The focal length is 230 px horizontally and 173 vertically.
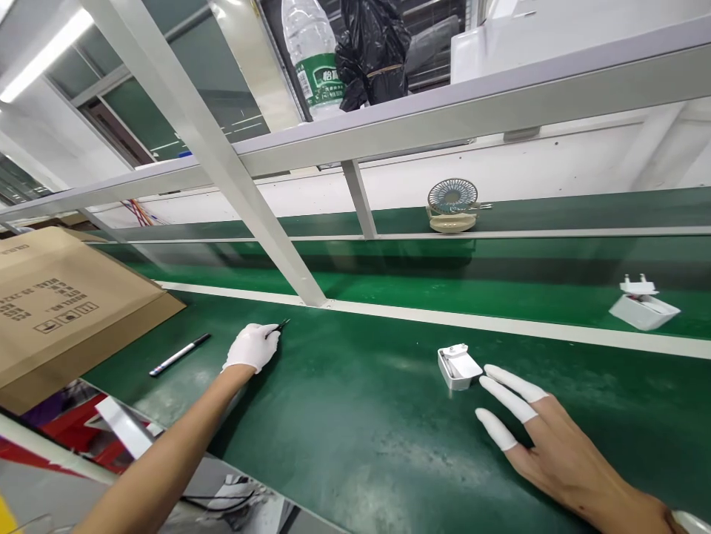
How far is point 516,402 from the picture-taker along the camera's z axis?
24.8cm

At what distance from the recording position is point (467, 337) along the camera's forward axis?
427 millimetres

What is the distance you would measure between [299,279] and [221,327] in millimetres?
312

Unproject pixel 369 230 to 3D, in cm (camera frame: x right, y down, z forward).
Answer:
(5.3, -18.4, 87.8)

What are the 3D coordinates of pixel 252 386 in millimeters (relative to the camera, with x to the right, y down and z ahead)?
(-190, 290, 425)

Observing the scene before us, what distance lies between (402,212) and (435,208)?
332 millimetres

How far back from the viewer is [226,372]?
39.6 cm

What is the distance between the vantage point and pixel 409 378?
1.225 feet

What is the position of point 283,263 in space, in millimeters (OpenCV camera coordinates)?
(-149, -9, 478)

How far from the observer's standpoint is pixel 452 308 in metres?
0.51

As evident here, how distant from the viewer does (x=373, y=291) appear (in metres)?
0.61

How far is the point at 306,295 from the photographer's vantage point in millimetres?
549

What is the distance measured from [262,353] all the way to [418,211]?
978 millimetres

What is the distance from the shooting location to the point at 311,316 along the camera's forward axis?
1.855ft

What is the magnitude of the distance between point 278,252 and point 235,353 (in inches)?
10.63

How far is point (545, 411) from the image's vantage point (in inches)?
9.31
